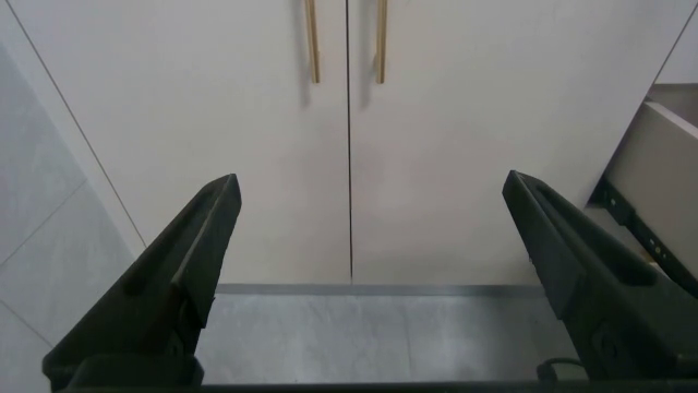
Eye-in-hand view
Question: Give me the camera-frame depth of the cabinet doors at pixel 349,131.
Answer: 542 mm.

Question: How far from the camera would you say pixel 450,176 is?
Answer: 593 mm.

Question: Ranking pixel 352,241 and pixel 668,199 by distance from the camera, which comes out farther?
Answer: Pixel 352,241.

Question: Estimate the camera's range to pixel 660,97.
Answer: 512 mm.

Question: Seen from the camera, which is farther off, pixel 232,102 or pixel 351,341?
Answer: Pixel 351,341.

